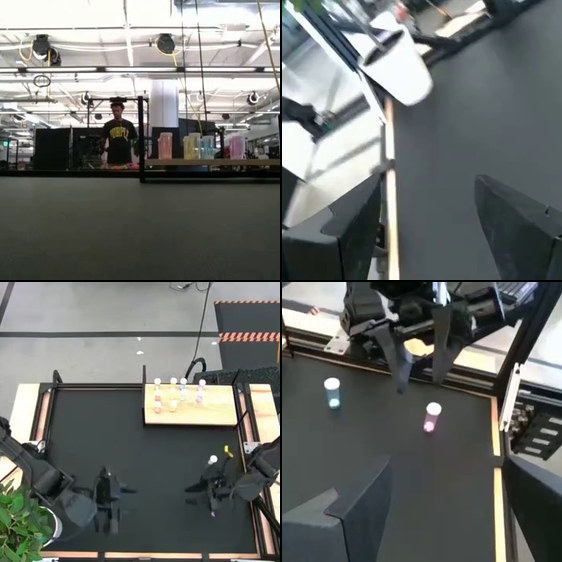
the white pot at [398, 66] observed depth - 51.1 centimeters
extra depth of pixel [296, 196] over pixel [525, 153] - 186.5 centimeters
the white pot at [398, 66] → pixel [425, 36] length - 15.3 centimeters
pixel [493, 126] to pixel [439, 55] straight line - 30.9 centimeters
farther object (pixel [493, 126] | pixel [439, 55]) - pixel [439, 55]
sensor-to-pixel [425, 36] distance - 61.2 centimeters
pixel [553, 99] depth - 39.0 centimeters
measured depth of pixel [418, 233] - 37.0 centimeters
